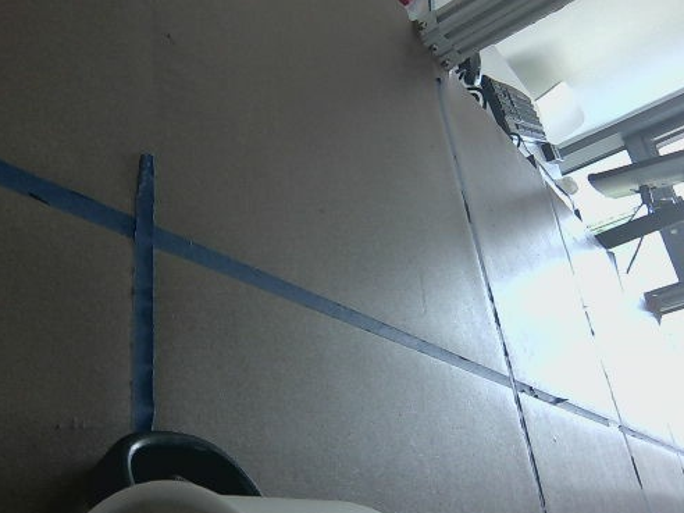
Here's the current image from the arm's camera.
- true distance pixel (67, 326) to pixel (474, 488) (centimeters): 30.1
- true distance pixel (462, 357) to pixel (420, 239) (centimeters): 9.4
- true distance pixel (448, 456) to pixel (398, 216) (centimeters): 17.5
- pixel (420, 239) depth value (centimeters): 50.1
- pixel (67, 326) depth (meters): 0.208
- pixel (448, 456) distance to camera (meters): 0.402
